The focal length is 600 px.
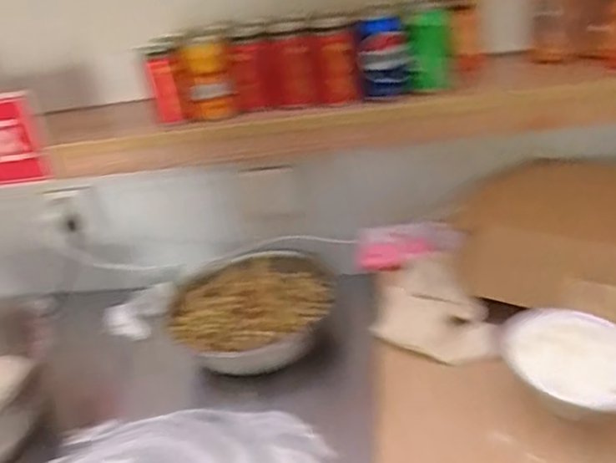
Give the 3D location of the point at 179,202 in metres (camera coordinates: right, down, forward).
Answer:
(-0.220, -0.049, 1.020)

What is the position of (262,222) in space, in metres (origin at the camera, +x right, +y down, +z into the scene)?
(-0.081, -0.016, 1.063)

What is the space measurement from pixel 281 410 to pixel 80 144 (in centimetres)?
51.5

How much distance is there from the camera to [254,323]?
2.734 feet

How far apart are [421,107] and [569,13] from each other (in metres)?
0.264

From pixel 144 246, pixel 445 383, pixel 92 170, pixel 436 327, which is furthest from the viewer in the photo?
pixel 144 246

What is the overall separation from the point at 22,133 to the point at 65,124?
0.849ft

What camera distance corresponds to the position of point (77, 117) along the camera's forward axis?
115.7cm

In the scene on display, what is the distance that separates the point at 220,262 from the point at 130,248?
19.3 centimetres

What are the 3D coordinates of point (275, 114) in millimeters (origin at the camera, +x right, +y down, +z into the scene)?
(-49, -181, 916)

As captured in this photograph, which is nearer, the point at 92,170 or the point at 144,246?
the point at 92,170

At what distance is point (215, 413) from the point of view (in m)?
0.802

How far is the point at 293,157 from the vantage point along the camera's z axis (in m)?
0.966

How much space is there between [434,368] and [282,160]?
44.2cm

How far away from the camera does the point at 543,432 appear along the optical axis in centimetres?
56.9

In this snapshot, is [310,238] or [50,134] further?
[50,134]

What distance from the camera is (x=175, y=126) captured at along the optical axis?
36.40 inches

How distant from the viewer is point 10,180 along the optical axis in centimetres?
98.2

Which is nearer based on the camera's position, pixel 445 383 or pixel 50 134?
pixel 445 383

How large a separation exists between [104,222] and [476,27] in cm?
70.0

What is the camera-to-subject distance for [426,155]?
941mm

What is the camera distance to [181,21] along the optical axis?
141.2 cm

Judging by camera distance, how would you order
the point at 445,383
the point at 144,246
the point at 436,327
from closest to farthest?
the point at 445,383 → the point at 436,327 → the point at 144,246
